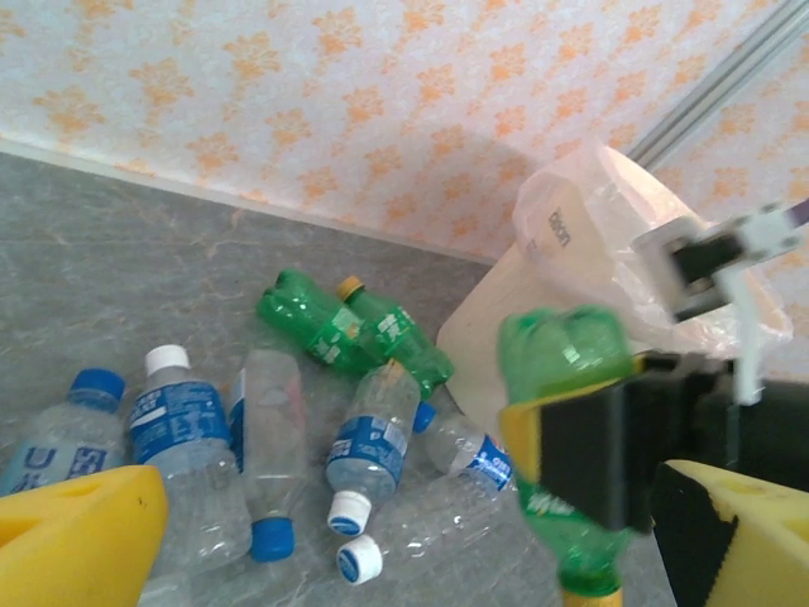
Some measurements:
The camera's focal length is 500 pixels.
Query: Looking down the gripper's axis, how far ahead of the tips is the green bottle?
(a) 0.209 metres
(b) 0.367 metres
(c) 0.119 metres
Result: (c)
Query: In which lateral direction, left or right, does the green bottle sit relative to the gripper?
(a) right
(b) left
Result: (a)
